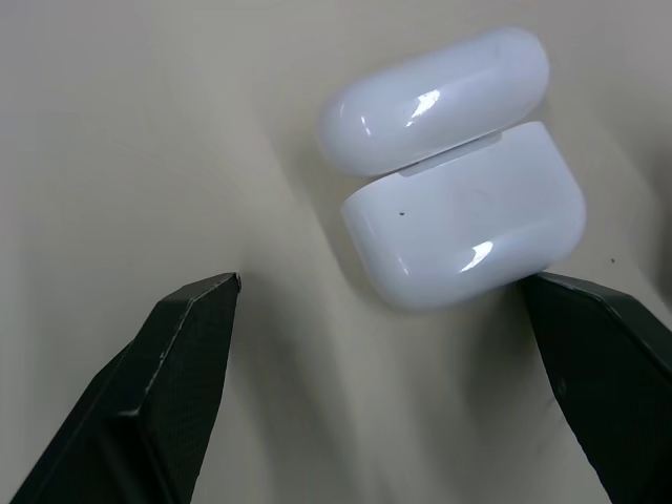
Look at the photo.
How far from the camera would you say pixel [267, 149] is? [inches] 4 inches
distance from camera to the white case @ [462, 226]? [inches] 3 inches
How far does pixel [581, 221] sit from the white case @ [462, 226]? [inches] 1 inch
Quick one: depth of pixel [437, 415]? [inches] 4 inches
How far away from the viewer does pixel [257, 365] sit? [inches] 4 inches
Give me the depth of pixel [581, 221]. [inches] 3 inches
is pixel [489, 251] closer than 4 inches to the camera Yes
